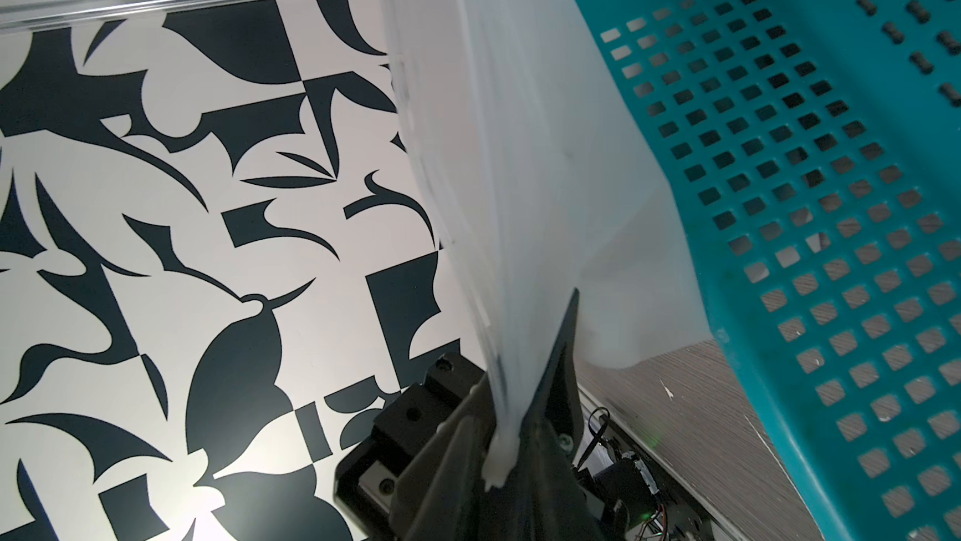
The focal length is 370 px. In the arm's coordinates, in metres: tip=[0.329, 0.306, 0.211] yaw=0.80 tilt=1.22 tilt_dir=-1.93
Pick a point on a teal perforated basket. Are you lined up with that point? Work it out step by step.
Teal perforated basket: pixel (829, 33)
Going straight down, the gripper lands at: (945, 237)
Error right in the picture ≈ -0.084 m
Error up in the picture ≈ 0.032 m
Picture right, in the arm's axes = (cos(yaw), sin(yaw)) = (cos(0.80), sin(0.80)) = (0.697, 0.717)
Picture up, in the arm's axes = (-sin(yaw), cos(yaw)) = (-0.717, 0.697)
Move = error right × picture right + error up × picture up = -0.084 × (0.697, 0.717) + 0.032 × (-0.717, 0.697) = (-0.081, -0.038) m
Goal = tip + move = (0.329, 0.306) + (-0.081, -0.038) = (0.248, 0.268) m
Length of the move = √((-0.081)² + (-0.038)²) = 0.089 m
Lined up (within 0.02 m)? 0.089 ≥ 0.02, so no
